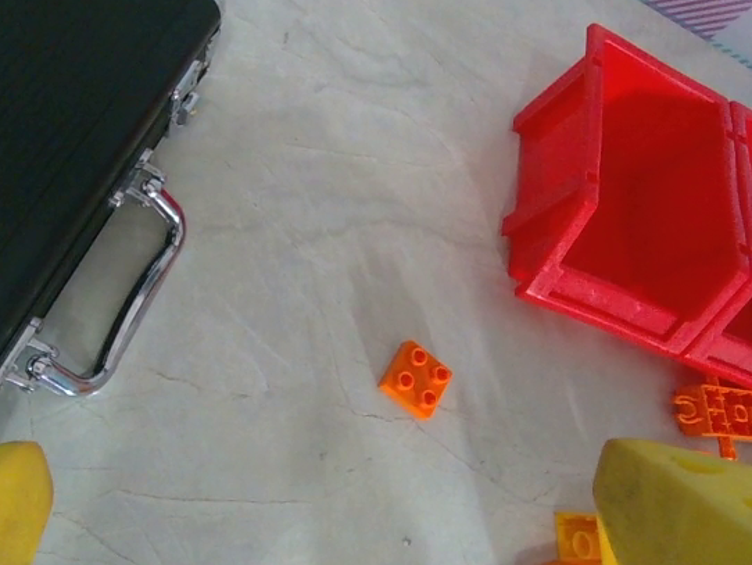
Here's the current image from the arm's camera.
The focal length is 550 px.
If the robot collected items in top-down order as shown in the photo, which of the small orange four-stud brick seen at 416,379 or the chrome handle would be collected earlier?
(A) the small orange four-stud brick
(B) the chrome handle
Answer:
B
Suppose a camera move to centre the chrome handle is too large. Which side of centre will the chrome handle end up on, right or left?
(A) right
(B) left
Answer:
A
Of the small orange four-stud brick seen at 416,379 or the chrome handle, which one would someone be wrong to call the one on the right in this photo?
(A) the chrome handle
(B) the small orange four-stud brick
Answer:
A
